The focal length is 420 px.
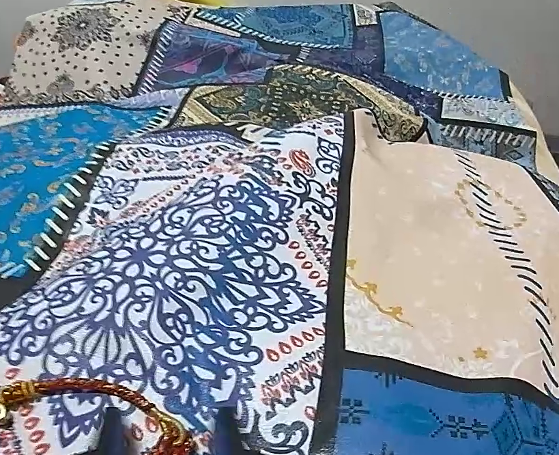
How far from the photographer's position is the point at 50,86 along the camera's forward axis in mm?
507

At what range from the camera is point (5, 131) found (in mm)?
330

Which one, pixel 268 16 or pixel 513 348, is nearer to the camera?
pixel 513 348

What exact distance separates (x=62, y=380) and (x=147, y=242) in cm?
6.5

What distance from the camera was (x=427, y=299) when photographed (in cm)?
17.4

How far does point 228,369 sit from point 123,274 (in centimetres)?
5.5

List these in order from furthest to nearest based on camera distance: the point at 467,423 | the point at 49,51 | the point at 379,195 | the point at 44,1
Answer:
the point at 44,1, the point at 49,51, the point at 379,195, the point at 467,423

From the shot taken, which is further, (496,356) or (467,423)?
(496,356)

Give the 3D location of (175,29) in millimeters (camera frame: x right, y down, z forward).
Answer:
(-132, -300, 570)

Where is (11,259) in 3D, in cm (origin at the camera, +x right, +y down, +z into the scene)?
(-15.8, 1.4, 21.5)

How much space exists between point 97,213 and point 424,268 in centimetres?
18.9

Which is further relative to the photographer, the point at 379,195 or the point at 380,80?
the point at 380,80

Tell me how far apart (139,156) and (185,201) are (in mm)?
113

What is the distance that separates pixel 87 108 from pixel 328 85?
0.822ft

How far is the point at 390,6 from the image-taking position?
27.73 inches

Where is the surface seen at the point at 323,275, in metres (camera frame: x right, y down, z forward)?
(0.018, 0.019, 0.174)

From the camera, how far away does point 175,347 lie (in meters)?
0.130

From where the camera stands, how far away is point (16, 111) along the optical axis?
1.644ft

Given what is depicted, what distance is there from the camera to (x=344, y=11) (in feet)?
2.317

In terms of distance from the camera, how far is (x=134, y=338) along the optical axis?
0.428 ft

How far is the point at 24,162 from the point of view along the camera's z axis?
0.282m

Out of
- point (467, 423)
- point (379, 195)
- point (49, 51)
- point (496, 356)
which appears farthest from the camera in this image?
point (49, 51)

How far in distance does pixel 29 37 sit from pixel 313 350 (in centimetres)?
65.5
